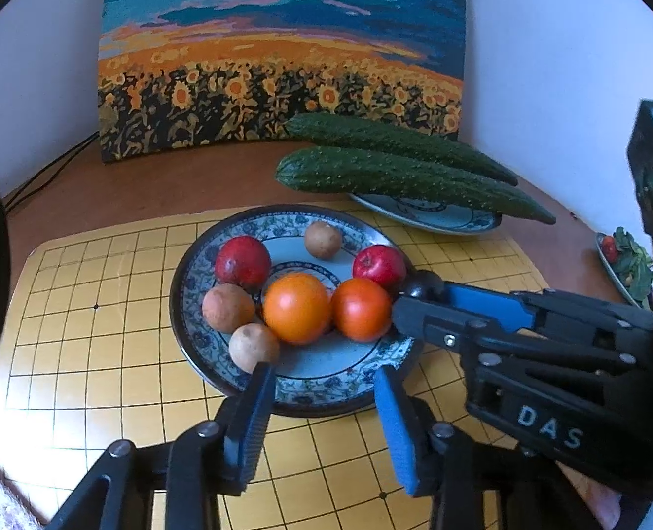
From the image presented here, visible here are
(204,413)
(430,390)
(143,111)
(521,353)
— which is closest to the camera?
(521,353)

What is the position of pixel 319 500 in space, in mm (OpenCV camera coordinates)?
(-3, 103, 103)

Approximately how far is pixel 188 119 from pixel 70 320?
0.248 m

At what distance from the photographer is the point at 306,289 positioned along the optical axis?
0.453 ft

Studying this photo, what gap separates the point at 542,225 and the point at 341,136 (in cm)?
29.1

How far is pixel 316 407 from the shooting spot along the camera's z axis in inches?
4.85

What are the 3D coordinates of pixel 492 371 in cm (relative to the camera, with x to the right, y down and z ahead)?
(4.7, 2.9, 7.1)

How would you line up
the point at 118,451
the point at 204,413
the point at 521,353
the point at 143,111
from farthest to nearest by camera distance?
the point at 143,111 > the point at 204,413 > the point at 521,353 > the point at 118,451

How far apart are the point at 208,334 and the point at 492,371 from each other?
13.1 cm

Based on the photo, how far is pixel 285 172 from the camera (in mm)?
204

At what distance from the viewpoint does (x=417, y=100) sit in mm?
366

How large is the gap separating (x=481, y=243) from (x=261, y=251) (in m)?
0.206

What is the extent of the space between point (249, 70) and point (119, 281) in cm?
26.5

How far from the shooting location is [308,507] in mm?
100

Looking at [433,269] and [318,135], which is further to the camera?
[318,135]

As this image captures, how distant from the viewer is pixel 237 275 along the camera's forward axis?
15.1 cm

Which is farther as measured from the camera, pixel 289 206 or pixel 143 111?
pixel 143 111

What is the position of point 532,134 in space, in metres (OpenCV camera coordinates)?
(0.350, -0.232, 0.393)

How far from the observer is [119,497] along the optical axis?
0.136ft

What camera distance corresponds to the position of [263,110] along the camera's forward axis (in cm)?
31.3

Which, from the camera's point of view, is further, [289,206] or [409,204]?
[409,204]

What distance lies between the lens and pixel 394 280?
166 millimetres

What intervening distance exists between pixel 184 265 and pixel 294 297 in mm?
75
